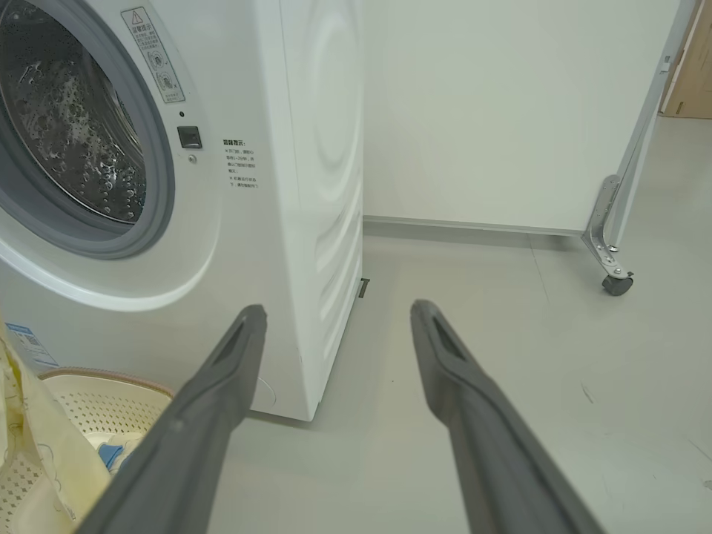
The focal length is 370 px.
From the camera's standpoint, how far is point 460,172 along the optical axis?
977 mm

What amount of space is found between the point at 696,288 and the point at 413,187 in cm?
73.3

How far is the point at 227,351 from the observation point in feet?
0.309

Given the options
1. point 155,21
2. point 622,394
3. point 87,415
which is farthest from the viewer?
point 622,394

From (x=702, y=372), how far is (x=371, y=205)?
80.4 centimetres

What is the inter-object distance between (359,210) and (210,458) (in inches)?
27.94

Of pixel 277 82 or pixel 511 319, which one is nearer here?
pixel 277 82

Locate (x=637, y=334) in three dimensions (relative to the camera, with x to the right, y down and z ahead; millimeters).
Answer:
(589, 142, 790)

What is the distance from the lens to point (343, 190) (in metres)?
0.603

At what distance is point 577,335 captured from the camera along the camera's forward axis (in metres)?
0.792

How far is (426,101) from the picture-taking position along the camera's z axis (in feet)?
2.937

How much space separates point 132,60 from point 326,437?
1.854ft

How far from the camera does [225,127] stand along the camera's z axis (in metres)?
0.330

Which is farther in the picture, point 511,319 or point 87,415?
point 511,319

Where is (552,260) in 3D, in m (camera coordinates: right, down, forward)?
(0.534, -0.016, 1.027)

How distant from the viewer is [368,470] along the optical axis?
557 mm

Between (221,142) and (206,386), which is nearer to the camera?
(206,386)

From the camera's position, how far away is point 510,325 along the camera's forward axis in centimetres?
82.0

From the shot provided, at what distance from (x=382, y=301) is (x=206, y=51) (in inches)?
26.44

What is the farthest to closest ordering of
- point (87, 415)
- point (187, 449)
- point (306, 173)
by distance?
point (87, 415) > point (306, 173) > point (187, 449)

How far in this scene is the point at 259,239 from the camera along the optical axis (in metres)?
0.396

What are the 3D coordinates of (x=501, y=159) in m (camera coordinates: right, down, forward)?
(0.365, -0.268, 0.943)

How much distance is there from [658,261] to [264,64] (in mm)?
1155
